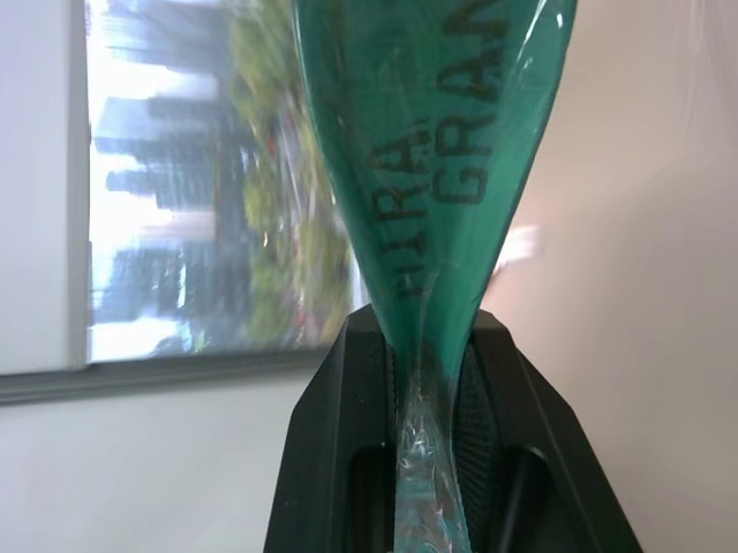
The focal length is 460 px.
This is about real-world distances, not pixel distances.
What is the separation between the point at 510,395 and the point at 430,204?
0.030m

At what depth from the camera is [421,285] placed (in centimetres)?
6.9

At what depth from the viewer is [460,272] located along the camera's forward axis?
69 mm

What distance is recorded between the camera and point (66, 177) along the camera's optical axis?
70.9 centimetres

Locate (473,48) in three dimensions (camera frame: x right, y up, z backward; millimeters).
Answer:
(15, 34, -66)

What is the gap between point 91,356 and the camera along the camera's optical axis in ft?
2.413

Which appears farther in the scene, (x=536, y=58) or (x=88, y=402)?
(x=88, y=402)

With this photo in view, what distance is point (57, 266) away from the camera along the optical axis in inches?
27.78

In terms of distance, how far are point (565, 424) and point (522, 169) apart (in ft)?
0.123

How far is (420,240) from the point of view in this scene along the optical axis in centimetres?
6.9

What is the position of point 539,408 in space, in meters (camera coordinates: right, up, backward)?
(0.024, -0.018, -0.064)

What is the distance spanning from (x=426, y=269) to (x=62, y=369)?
0.826 m

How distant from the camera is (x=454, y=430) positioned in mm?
74

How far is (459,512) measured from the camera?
0.245 ft

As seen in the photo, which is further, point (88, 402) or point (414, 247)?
point (88, 402)

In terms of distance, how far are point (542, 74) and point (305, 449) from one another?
63 millimetres

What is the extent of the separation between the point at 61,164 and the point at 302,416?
82.4cm

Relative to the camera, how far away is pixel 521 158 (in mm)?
68

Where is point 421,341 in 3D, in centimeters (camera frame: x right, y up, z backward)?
(0.8, -1.0, -7.0)

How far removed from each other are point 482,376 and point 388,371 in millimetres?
14

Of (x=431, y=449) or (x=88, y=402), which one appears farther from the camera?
(x=88, y=402)
